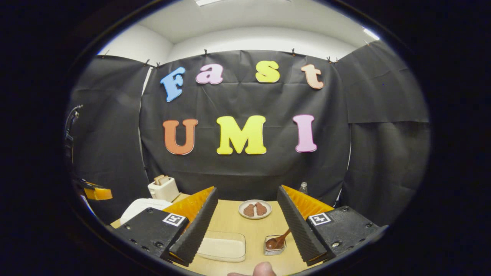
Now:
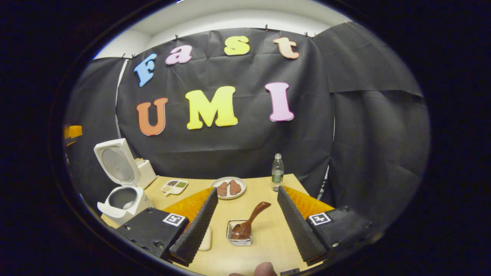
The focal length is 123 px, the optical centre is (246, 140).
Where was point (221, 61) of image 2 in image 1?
[253, 88]
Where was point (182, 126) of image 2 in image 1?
[211, 150]
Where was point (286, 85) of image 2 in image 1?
[312, 117]
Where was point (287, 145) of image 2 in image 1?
[308, 172]
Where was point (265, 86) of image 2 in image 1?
[293, 118]
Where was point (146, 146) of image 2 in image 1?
[171, 164]
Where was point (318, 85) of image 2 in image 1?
[338, 116]
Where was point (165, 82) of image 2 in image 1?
[195, 103]
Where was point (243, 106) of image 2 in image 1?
[271, 136]
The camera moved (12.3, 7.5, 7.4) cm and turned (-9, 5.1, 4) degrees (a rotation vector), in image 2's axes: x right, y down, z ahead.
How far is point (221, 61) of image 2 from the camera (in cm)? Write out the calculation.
Same point in image 1: (253, 88)
Lens distortion: too large to triangulate
Depth by eye ≈ 70.5 cm
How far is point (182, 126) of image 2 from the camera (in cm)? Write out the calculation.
Same point in image 1: (211, 150)
Lens distortion: too large to triangulate
Depth by eye ≈ 76.0 cm
